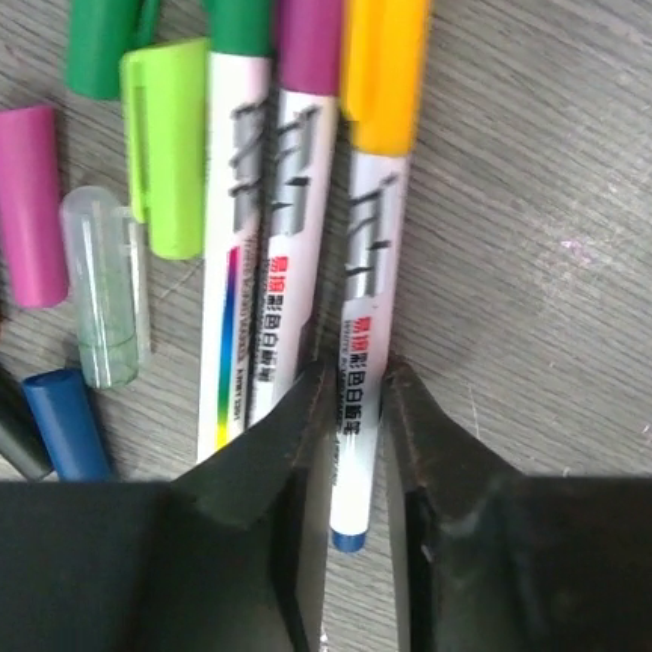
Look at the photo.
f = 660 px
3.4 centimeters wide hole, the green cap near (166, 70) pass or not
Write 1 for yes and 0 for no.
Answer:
1
